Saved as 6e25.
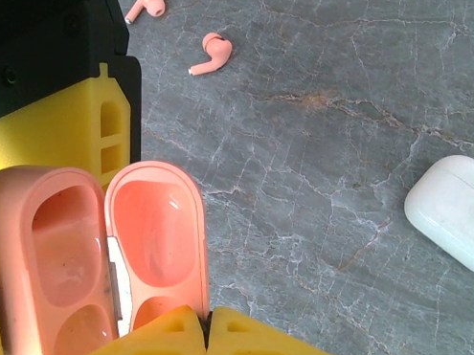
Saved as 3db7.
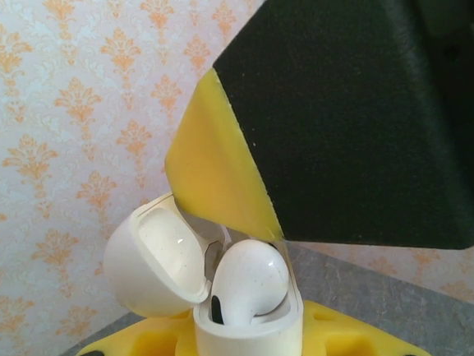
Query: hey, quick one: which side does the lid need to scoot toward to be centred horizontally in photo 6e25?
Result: Right.
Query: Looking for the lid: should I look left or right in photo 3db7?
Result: Left.
